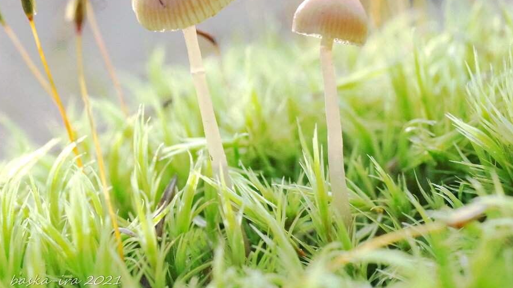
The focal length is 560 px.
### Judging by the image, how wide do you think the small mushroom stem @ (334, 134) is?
Roughly 1 mm.

